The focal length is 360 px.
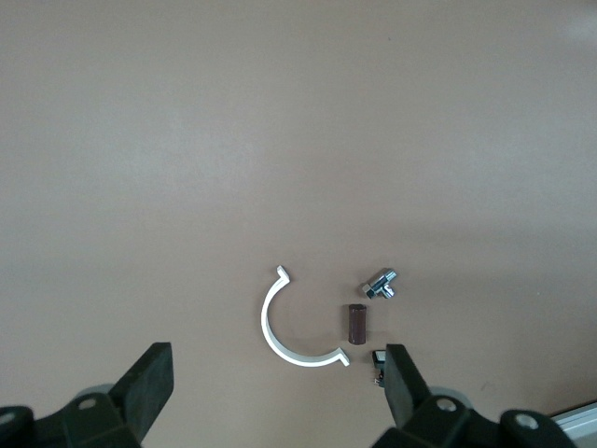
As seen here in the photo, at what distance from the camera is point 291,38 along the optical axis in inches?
22.32

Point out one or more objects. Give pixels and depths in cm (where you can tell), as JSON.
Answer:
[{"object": "metal fitting", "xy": [382, 284], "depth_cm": 58.7}, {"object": "brown block", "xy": [355, 322], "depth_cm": 59.5}, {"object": "white half ring", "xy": [276, 337]}]

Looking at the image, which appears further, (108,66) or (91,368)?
(91,368)

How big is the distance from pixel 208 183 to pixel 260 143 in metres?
0.108

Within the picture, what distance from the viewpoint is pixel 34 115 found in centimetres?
58.4

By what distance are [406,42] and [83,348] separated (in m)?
0.744

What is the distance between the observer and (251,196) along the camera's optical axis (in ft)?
1.948

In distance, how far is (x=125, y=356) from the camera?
2.052 ft

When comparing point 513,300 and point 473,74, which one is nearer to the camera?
point 473,74

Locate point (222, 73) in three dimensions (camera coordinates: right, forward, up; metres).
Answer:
(-0.126, 0.574, 0.247)

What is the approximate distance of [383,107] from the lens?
57.6 cm

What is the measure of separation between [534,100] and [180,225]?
60.8 cm

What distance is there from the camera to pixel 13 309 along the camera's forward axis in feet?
2.032

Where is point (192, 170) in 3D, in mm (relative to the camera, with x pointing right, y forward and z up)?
(-178, 590, 94)

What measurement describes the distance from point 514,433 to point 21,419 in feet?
0.424

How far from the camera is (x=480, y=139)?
0.578m

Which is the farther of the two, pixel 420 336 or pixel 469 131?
pixel 420 336

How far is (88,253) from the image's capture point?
608 mm
